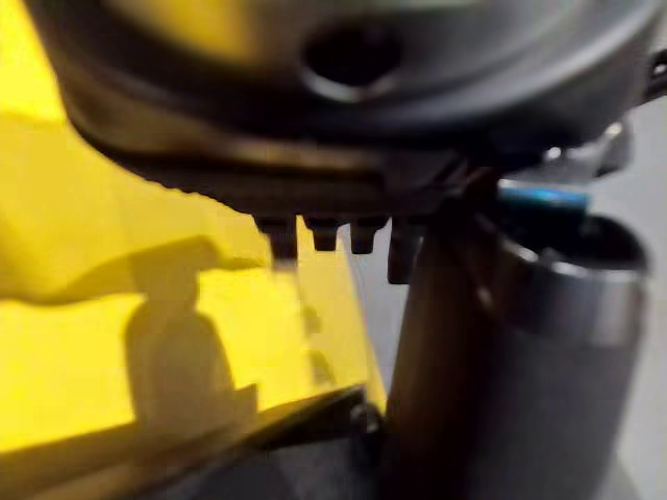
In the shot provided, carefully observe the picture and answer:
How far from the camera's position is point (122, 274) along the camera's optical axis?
113 mm

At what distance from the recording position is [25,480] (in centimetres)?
7.7

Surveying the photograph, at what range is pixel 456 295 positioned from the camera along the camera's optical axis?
0.06 m

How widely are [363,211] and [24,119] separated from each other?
0.397 feet

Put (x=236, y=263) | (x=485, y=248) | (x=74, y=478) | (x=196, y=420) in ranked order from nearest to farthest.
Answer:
(x=485, y=248)
(x=74, y=478)
(x=196, y=420)
(x=236, y=263)

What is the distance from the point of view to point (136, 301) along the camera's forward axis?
0.11 metres

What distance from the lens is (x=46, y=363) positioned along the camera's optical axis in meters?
0.09

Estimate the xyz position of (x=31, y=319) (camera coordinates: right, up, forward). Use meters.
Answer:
(-0.091, -0.015, 0.089)

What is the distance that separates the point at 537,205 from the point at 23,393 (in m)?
0.13

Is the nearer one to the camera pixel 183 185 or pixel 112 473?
pixel 183 185

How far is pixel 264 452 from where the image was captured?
0.296 feet

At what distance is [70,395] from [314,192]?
0.10 meters

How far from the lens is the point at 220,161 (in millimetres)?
54

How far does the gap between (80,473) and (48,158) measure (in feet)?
0.34

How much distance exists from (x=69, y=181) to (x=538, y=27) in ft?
0.47

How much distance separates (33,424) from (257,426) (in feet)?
0.25

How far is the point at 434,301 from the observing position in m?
0.06

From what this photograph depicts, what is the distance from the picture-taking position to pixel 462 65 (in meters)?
0.04

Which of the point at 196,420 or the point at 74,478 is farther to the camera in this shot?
the point at 196,420

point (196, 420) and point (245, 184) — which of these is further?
point (196, 420)

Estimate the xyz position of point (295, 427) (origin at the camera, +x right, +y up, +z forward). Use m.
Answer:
(-0.018, -0.056, 0.109)

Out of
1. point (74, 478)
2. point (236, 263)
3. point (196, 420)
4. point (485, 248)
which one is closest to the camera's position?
point (485, 248)

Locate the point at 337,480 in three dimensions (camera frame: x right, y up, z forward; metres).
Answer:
(-0.003, -0.061, 0.090)
